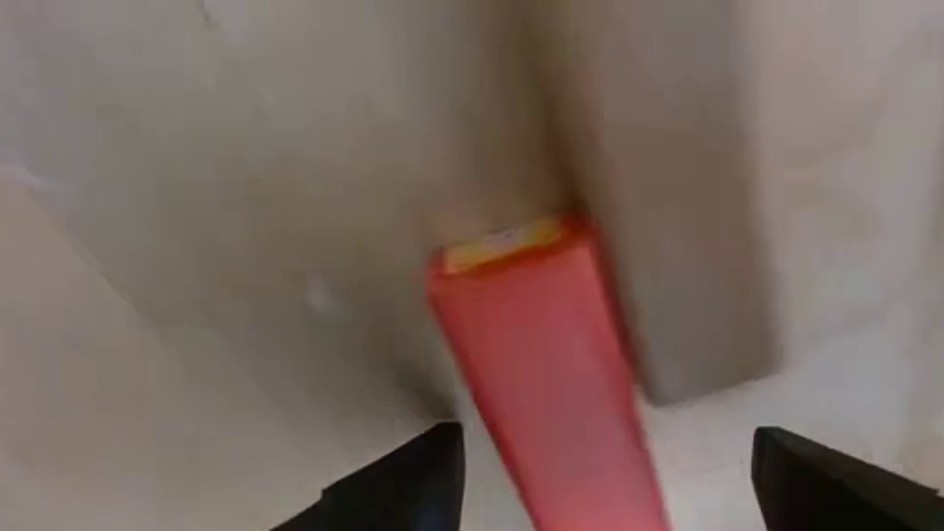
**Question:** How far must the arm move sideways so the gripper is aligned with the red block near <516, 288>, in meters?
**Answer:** Left by 0.015 m

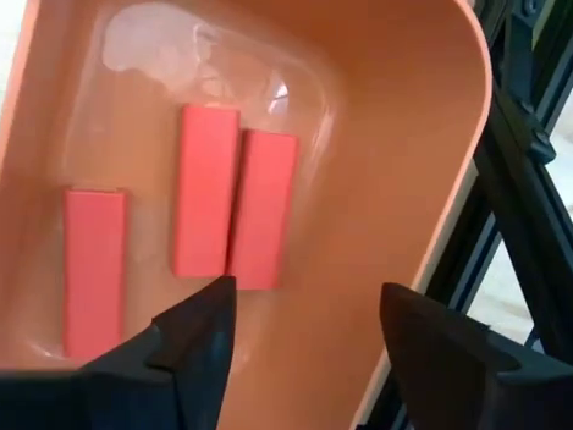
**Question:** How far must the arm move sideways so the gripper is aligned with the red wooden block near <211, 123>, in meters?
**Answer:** Left by 0.035 m

